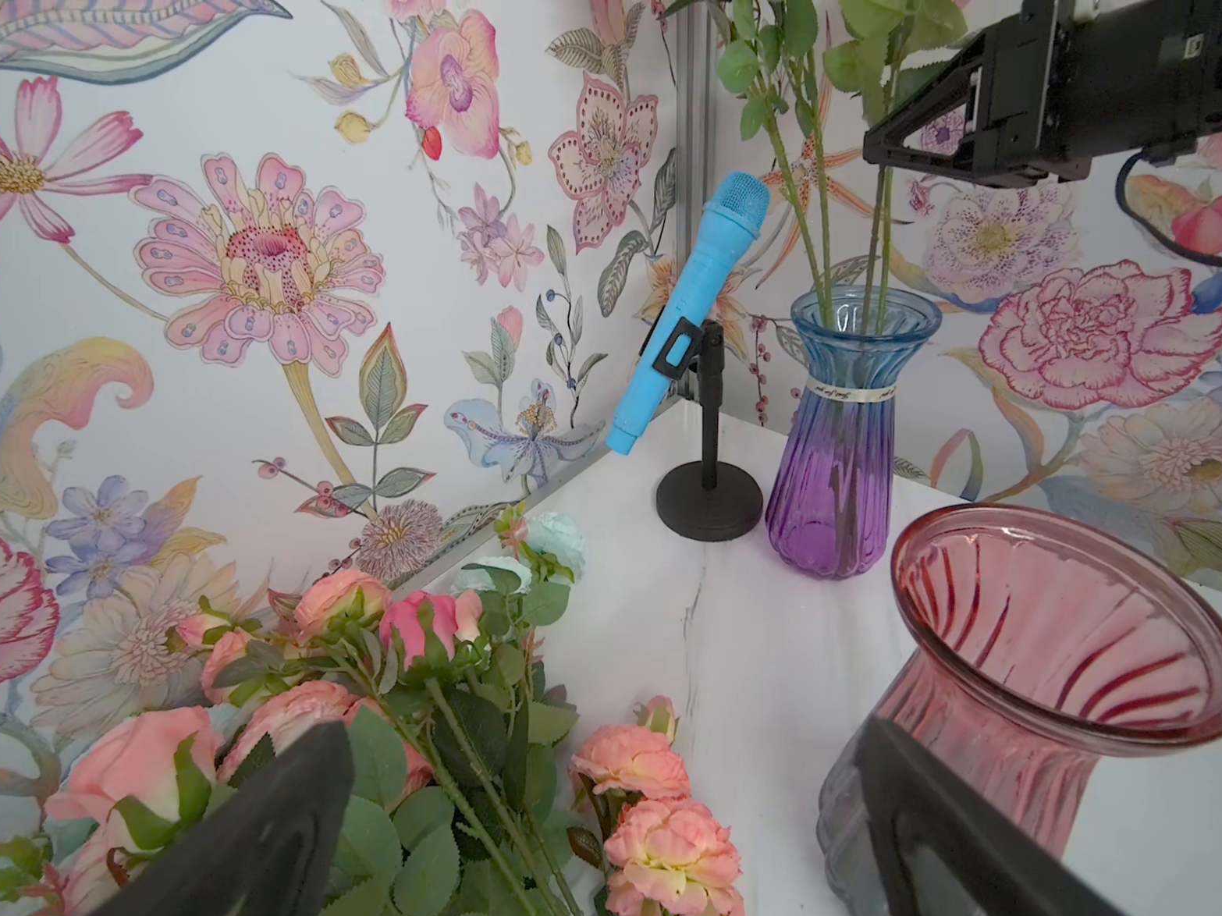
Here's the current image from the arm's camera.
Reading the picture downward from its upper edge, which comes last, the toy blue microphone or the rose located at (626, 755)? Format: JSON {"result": "the rose"}
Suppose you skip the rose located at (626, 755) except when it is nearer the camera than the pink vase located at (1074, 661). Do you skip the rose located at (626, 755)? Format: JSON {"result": "yes"}
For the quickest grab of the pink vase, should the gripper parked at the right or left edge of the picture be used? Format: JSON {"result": "right"}
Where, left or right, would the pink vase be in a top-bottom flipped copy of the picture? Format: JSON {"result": "right"}
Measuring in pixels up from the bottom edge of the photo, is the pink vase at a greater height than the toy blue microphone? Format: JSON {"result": "no"}
